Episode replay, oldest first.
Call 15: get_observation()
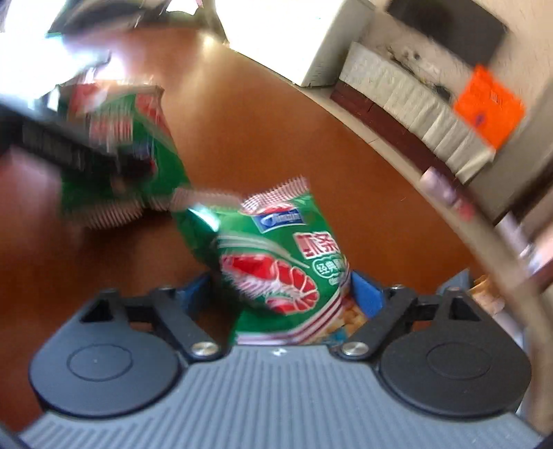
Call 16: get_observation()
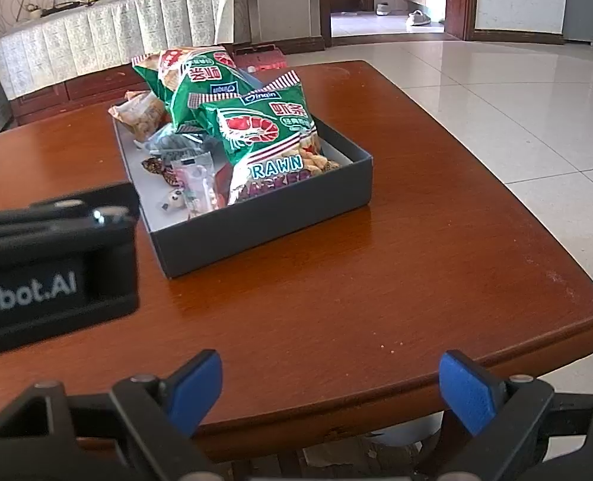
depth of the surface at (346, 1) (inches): 129.5
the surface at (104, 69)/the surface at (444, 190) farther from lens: surface at (104, 69)
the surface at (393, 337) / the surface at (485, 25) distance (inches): 110.9
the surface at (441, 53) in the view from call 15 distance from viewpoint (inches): 54.8
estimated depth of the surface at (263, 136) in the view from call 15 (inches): 12.2
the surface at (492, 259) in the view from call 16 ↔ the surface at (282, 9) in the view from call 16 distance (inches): 88.0
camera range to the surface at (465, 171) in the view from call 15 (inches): 52.0
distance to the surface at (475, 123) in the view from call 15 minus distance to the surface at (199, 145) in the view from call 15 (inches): 36.5
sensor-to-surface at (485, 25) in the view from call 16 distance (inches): 93.6
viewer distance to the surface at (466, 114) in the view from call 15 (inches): 47.7
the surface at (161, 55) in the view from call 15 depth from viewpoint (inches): 15.0
